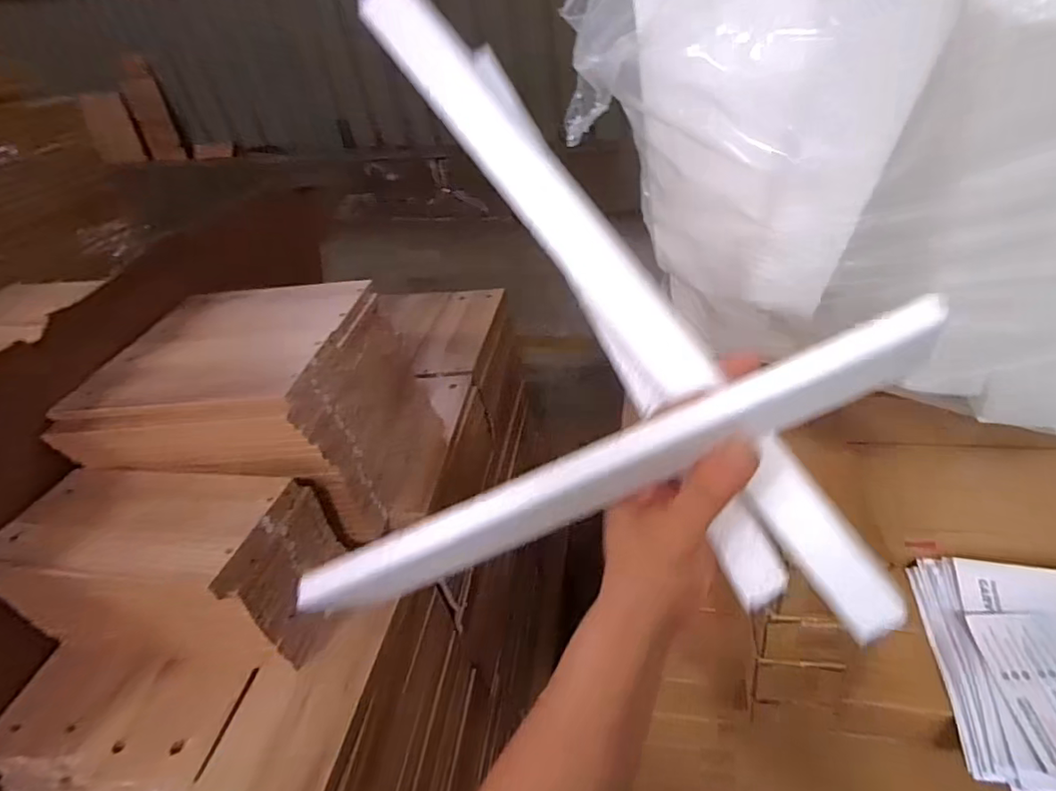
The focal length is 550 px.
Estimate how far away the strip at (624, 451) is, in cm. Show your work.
Opposite edges: (299, 609), (941, 325)
True size ~ 28.1 cm
Apparent size = sqrt((941 - 299)**2 + (609 - 325)**2) = 702 px
Depth = focal length * true size / apparent size = 550 * 28.1 / 702 = 22.0 cm
